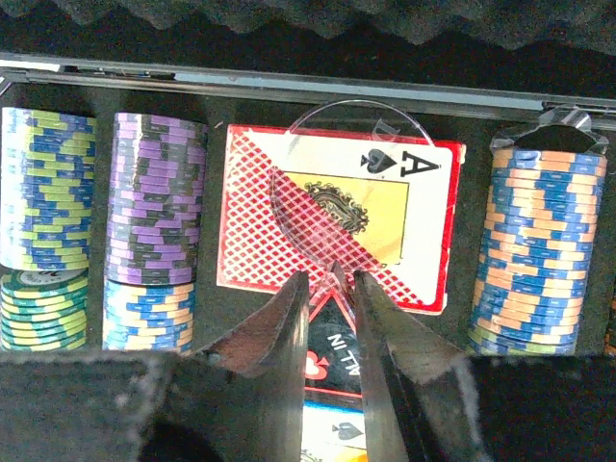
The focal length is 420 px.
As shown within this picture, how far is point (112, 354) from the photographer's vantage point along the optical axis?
3.6 centimetres

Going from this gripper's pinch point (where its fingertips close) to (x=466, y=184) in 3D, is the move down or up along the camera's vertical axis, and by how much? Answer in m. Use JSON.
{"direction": "up", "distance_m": 0.036}

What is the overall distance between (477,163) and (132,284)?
0.470 feet

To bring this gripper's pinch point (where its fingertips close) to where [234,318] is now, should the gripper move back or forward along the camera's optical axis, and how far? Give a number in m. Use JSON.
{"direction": "forward", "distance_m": 0.030}

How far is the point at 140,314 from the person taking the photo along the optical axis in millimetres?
169

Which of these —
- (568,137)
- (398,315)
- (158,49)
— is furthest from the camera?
(158,49)

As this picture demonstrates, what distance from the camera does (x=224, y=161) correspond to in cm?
17.3

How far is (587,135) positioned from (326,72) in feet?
0.310

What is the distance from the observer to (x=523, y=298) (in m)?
0.141

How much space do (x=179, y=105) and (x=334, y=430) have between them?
0.147m

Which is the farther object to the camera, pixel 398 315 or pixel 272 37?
pixel 272 37

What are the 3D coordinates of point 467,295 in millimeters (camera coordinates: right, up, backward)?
(63, -25, -158)

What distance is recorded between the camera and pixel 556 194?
135mm

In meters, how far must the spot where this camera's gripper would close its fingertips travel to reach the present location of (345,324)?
0.023

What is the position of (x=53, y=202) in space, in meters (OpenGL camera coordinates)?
(-0.106, 0.012, -0.178)

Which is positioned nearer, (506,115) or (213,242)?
(506,115)

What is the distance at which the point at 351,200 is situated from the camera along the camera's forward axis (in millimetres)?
152

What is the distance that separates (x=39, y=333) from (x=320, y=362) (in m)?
0.122

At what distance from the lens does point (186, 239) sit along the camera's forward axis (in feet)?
0.569

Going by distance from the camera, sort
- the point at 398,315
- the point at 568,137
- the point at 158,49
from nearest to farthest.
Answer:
1. the point at 398,315
2. the point at 568,137
3. the point at 158,49

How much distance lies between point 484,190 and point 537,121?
0.101 feet

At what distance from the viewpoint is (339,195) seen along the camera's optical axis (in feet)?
0.500

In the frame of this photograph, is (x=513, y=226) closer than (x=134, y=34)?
Yes

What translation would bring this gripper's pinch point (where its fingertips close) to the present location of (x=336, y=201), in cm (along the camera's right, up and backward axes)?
(0.2, 2.9, -0.4)

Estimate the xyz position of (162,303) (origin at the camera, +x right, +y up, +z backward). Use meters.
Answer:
(-0.059, -0.029, -0.171)

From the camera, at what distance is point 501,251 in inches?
5.74
